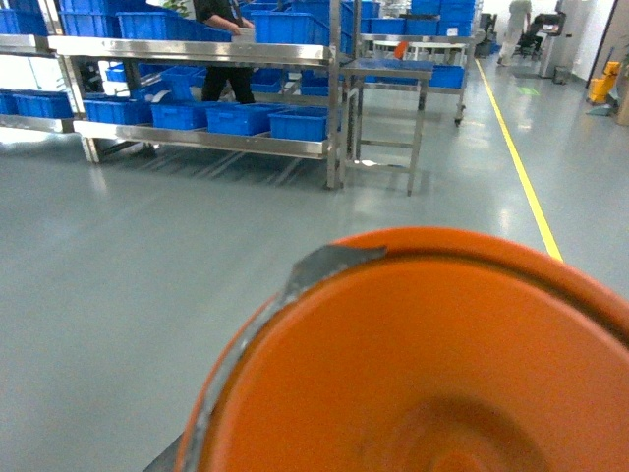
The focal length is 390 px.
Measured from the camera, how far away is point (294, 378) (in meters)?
0.129

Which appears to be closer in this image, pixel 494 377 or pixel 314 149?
pixel 494 377

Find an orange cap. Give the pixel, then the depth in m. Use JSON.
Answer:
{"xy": [423, 365], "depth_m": 0.141}

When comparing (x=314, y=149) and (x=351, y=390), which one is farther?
(x=314, y=149)

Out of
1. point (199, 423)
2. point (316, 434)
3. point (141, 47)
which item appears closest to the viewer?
point (199, 423)

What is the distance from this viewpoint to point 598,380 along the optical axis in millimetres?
117

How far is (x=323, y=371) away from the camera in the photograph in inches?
5.31

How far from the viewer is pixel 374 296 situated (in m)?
0.144

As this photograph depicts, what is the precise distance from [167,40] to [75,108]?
39.59 inches

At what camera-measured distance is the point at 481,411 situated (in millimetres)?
132

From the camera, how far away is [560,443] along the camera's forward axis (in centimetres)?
11.6

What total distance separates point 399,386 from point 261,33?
2.398m

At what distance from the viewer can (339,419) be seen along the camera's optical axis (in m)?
0.135

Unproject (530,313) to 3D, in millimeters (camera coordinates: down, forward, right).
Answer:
(23, 133, 70)

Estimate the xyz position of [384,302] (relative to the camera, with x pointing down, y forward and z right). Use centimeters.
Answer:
(2.1, 14.4, 2.3)

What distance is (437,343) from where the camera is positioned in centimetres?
14.2

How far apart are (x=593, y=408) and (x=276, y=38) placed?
7.855ft

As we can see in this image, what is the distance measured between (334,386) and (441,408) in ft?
0.125
